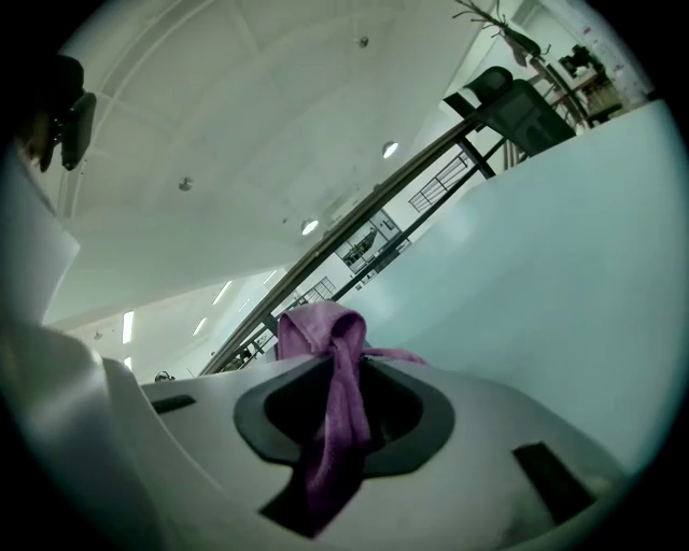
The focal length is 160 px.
### Pixel x=222, y=235 or pixel x=218, y=179: which one is nearer the camera?
pixel x=218, y=179

### depth of pixel x=283, y=167 relative to pixel x=347, y=375, how much more
2.99 metres

### i need the depth for pixel x=334, y=232
0.69 metres

### Depth reading at pixel x=331, y=168?
4.13 metres

### Estimate the camera's range to pixel x=233, y=260.
3.05 metres

### how far away is pixel x=331, y=168 from pixel x=222, y=235
3.30 metres

